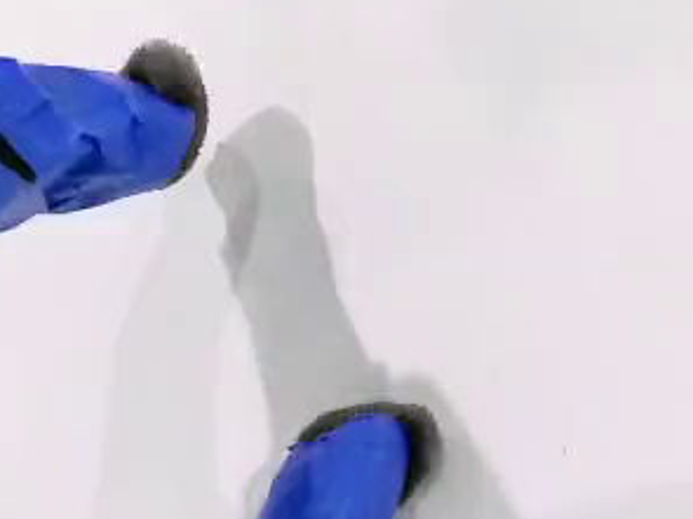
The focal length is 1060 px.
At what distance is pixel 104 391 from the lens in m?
0.192

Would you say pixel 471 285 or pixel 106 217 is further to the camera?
pixel 106 217

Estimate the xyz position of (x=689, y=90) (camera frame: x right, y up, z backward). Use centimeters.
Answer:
(4.0, 2.0, -12.2)

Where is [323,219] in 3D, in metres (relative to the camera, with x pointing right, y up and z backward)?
(-0.003, 0.006, -0.158)

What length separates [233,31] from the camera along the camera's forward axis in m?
0.166

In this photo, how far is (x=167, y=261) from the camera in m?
0.179

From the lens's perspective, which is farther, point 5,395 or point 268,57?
point 5,395

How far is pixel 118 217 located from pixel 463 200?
70 millimetres

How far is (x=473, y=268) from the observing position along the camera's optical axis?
0.142 metres

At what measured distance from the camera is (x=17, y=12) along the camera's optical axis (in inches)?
7.86

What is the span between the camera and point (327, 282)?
0.519ft

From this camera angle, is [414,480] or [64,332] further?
[64,332]

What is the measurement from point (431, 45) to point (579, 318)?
0.042 metres

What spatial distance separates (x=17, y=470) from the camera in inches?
8.21

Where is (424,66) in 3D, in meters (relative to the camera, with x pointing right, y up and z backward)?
(0.011, 0.026, -0.145)

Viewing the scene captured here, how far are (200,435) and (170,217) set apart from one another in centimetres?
3.6

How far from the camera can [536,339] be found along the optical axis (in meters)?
0.137

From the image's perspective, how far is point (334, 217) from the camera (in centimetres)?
15.7

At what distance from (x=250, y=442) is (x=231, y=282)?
0.026m

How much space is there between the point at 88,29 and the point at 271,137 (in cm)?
4.5
